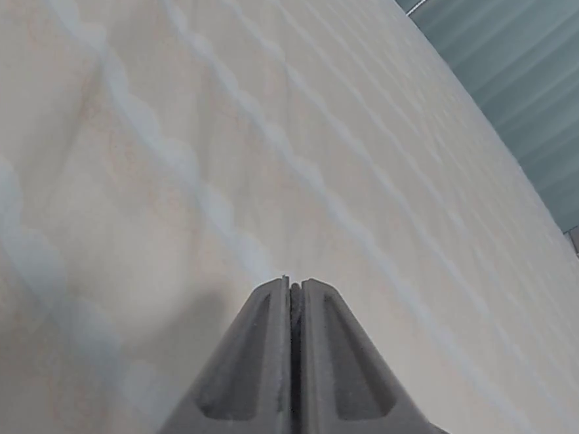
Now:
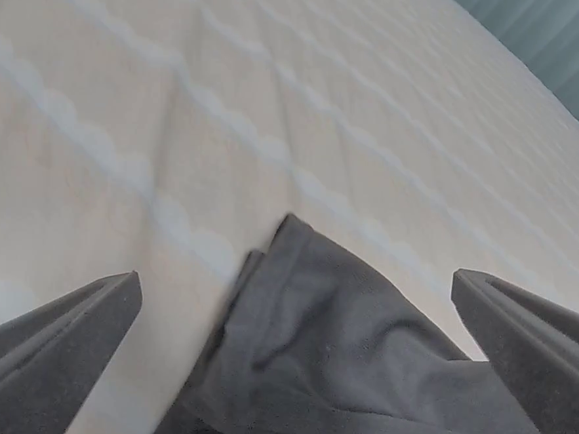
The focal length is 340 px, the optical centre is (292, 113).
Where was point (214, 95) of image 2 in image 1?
[67, 258]
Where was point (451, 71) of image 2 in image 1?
[456, 183]
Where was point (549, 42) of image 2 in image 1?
[548, 139]
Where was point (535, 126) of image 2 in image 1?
[529, 249]
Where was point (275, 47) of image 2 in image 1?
[221, 151]
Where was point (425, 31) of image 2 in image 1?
[433, 123]
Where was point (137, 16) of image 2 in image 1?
out of view
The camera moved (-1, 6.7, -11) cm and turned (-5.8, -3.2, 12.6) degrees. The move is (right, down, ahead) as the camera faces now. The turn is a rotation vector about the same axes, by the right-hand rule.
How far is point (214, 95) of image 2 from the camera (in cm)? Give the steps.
Match in image 1: (67, 258)
Lens distortion: too large to triangulate
Depth ~ 21.8 cm
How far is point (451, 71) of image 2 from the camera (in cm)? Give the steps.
Match in image 1: (456, 183)
Lens distortion: too large to triangulate
Depth ~ 51.0 cm
